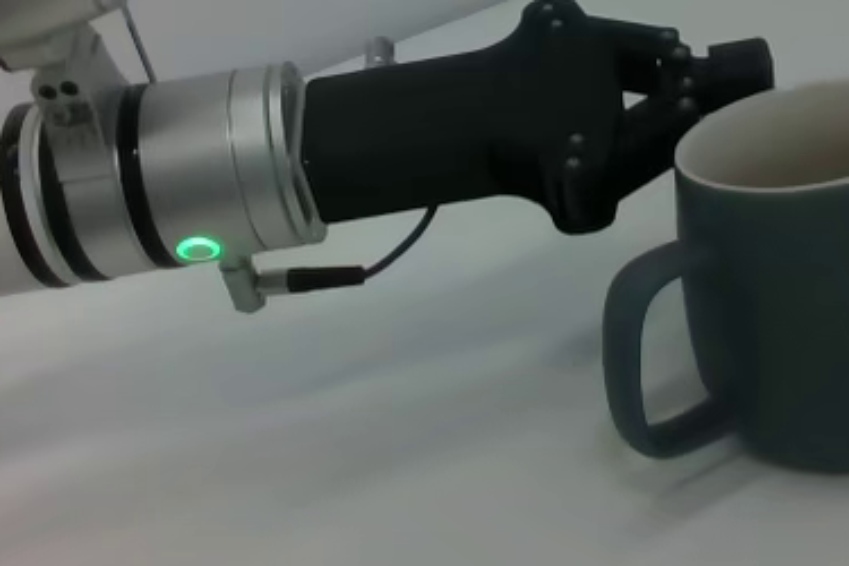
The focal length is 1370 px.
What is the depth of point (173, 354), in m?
0.560
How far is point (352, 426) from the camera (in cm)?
46.9
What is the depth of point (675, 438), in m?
0.386
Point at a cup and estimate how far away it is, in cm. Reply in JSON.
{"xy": [841, 261], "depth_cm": 35.2}
